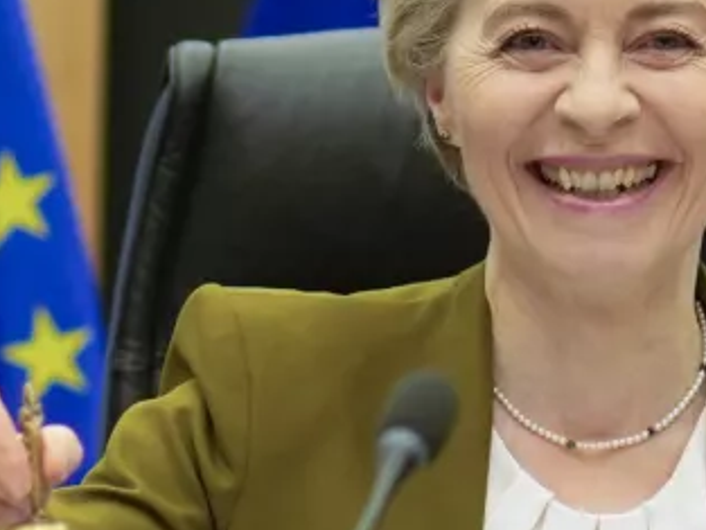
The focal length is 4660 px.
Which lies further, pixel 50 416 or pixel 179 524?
pixel 50 416

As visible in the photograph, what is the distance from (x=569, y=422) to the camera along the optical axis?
113 inches

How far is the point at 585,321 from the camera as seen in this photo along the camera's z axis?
2811 mm

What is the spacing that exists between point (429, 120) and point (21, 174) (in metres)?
1.87

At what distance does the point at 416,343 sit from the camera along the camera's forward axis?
2.84 meters

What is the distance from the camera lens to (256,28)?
462 cm

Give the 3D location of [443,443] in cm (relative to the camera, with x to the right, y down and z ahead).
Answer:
(4, 7, 192)

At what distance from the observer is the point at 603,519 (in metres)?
2.77

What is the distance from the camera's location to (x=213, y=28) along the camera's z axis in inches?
251

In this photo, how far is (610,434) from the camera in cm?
287

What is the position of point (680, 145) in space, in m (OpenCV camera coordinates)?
(0.19, -0.07, 2.65)

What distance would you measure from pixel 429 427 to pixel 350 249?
1146mm

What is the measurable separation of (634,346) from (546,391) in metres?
0.06

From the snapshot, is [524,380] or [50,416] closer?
[524,380]

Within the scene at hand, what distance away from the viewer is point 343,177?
3.01 meters

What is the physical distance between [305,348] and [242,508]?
12 cm

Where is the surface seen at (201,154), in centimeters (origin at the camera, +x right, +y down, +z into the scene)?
(-9, -7, 294)

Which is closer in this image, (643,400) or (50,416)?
(643,400)

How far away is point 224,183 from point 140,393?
0.47 ft

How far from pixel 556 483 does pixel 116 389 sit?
0.99 ft

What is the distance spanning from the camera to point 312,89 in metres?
3.00
